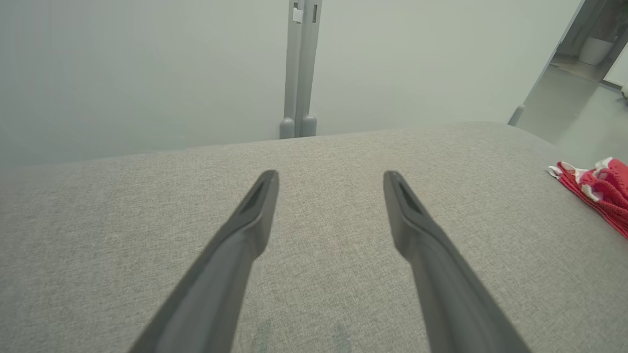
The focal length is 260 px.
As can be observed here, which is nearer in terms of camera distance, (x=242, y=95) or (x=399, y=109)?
(x=242, y=95)

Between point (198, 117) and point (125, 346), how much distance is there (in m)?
0.483

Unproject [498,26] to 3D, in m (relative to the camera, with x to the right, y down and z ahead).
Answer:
(0.534, -0.435, 0.696)

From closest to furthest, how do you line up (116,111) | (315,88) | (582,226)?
(582,226), (116,111), (315,88)

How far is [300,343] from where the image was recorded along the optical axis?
0.520ft

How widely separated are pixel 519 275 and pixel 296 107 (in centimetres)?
52.9

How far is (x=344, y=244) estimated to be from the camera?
8.56 inches

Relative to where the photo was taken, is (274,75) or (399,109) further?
(399,109)

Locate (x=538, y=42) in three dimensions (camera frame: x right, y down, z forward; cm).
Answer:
(74.9, -44.8, 79.4)

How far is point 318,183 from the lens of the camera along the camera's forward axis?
27.7 centimetres

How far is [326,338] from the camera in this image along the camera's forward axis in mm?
162

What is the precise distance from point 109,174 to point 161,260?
12.9 centimetres

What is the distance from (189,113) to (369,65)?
43.4cm

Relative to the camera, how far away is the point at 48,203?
0.695 feet

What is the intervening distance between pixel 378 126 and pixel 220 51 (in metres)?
0.474

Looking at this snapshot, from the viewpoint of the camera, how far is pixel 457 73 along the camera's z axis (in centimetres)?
74.9

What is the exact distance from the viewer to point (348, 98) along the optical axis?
2.202 ft

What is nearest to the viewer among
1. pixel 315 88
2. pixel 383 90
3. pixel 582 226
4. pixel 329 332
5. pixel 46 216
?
pixel 329 332

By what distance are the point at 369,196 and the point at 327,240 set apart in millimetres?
77

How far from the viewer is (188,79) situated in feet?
1.633

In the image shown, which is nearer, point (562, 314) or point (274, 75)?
point (562, 314)

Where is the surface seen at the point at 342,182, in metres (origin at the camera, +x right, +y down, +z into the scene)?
(0.032, 0.007, 0.282)

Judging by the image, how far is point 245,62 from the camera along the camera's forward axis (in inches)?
20.38
